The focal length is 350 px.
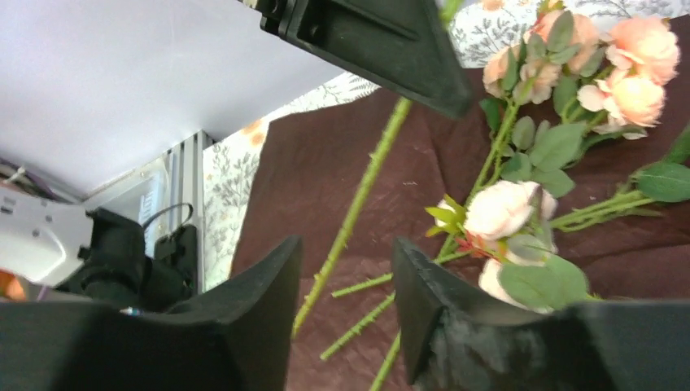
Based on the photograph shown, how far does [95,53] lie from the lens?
493mm

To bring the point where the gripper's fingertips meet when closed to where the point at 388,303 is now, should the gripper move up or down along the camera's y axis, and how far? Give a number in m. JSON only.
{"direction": "down", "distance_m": 0.084}

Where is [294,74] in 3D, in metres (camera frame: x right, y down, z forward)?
(-0.093, -0.215, 0.603)

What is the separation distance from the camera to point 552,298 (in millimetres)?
253

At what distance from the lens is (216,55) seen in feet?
1.776

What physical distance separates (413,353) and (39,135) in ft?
2.317

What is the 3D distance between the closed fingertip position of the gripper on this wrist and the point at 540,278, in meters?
0.182

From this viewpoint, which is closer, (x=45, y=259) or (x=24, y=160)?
(x=45, y=259)

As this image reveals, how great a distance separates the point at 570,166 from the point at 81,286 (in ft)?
1.612

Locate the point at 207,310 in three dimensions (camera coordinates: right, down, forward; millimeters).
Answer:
(-29, 23, 71)

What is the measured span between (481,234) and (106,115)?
599mm

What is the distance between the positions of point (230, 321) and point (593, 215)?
332 millimetres

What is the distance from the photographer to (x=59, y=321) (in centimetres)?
3.2

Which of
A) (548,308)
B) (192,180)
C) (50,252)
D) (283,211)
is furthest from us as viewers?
(192,180)

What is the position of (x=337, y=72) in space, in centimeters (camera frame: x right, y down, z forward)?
(-1.9, -22.1, 61.4)

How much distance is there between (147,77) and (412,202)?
0.452 m

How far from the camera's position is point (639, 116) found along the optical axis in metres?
0.308

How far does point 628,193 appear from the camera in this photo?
0.295 m

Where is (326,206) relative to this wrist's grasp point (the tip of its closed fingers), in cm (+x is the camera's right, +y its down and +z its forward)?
(-2.6, -1.0, 28.9)

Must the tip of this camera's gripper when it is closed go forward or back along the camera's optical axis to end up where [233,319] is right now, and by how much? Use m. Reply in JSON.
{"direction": "back", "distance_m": 0.084}

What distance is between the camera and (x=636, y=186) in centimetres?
29.9

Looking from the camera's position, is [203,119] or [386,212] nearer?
[386,212]

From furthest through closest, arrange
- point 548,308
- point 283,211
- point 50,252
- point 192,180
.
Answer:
point 192,180 > point 283,211 > point 50,252 > point 548,308

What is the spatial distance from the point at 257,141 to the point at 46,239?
308mm

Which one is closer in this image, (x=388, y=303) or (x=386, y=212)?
(x=388, y=303)

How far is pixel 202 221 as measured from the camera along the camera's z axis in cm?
51.3

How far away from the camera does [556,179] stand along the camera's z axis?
0.333 m
